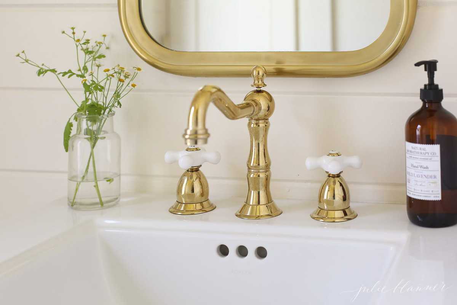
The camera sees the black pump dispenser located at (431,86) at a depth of 96.1 cm.
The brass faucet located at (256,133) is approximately 11.6 cm in width.
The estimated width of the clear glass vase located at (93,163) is 7.9 cm.
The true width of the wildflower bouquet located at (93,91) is 18.4 cm.
